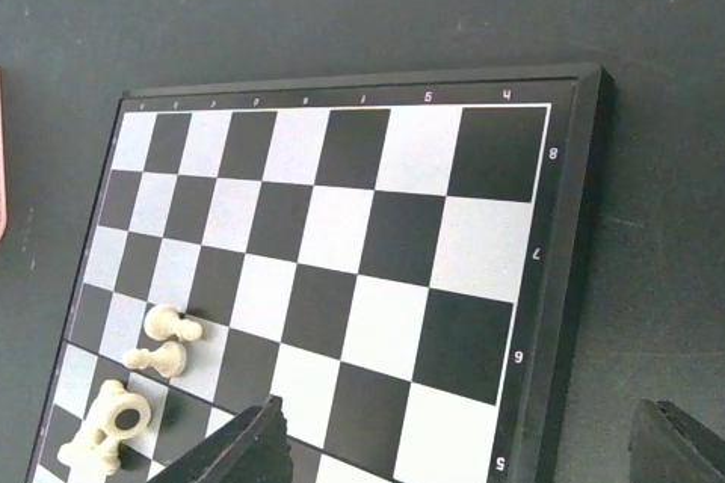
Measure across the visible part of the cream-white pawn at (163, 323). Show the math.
Real size ≈ 2.3 cm
Edges: (144, 323), (197, 323)
Size in the image = 197 - 144 = 53 px
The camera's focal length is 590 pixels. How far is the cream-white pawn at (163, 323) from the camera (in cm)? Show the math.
Depth = focal length × real size / size in the image = 590 × 2.3 / 53 = 25.6 cm
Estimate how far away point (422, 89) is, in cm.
21.6
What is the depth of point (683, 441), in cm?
7.4
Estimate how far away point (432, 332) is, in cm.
19.4
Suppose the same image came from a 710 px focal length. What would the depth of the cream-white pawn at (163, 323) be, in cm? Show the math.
Depth = focal length × real size / size in the image = 710 × 2.3 / 53 = 30.8 cm
